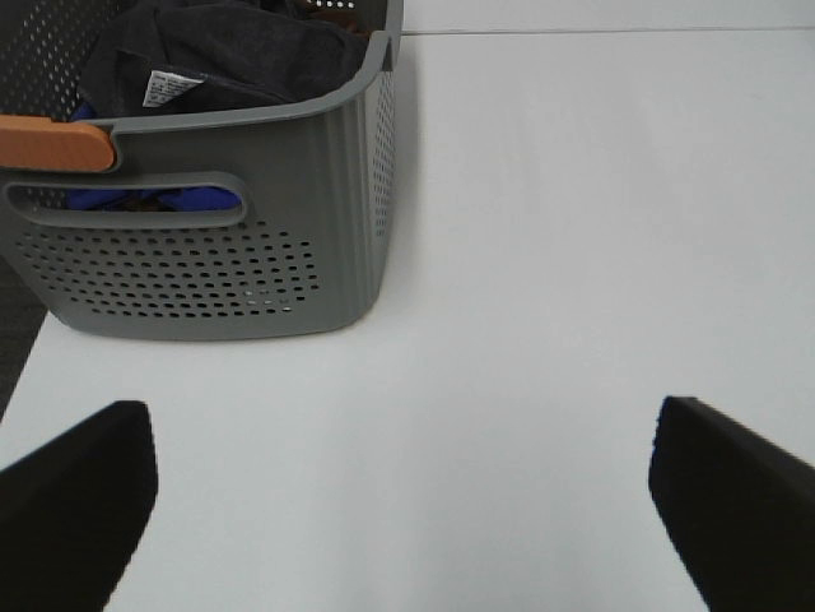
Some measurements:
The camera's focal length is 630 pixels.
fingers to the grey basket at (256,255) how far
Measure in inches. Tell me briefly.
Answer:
The gap is 10.3 inches.
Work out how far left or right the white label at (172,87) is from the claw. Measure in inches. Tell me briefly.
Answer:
Something like 6.0 inches left.
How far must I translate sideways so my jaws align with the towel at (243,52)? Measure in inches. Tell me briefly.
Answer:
Approximately 4.6 inches left.
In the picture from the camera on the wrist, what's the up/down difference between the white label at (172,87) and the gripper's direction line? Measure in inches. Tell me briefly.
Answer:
Approximately 1.6 inches up.
